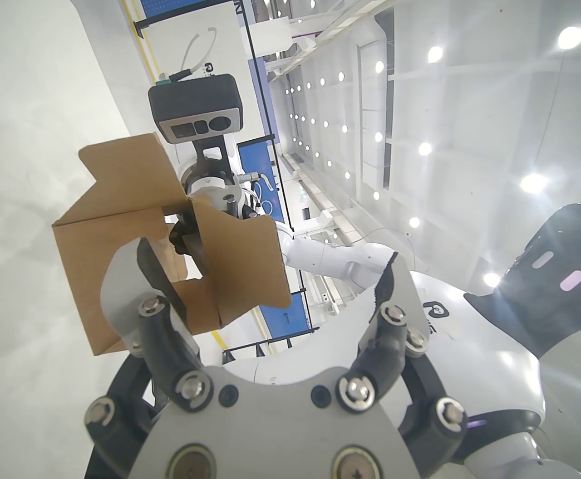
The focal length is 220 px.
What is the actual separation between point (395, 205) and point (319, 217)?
2242 mm

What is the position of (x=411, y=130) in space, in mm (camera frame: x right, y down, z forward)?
(2616, -2197, 4099)

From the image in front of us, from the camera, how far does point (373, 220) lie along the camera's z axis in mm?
5671

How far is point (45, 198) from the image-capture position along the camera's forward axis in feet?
0.930

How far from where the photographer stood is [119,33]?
1807 millimetres

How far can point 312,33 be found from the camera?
494.4 centimetres

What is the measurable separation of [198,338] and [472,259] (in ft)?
15.060

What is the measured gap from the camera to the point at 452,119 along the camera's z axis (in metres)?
3.372

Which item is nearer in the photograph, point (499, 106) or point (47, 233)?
point (47, 233)

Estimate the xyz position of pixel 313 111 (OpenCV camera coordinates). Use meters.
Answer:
(1.161, -4.224, 6.849)

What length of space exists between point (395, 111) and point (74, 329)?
559.0 cm

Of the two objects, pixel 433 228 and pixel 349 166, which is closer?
pixel 433 228

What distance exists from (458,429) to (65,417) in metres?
0.396

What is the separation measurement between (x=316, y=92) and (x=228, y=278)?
802.6 centimetres

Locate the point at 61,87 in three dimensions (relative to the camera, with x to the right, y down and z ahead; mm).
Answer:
(-376, -271, 336)

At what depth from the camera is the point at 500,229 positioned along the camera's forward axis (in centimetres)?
317.0

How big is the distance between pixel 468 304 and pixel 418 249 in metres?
5.220

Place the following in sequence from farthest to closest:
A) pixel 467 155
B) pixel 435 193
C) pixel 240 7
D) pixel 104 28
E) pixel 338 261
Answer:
pixel 435 193 > pixel 467 155 > pixel 240 7 > pixel 104 28 > pixel 338 261

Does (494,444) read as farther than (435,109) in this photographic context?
No

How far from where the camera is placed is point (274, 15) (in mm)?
5107

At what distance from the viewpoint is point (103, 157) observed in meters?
0.098

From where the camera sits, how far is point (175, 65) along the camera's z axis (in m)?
2.300

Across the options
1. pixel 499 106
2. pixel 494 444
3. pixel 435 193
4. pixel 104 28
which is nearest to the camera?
pixel 494 444
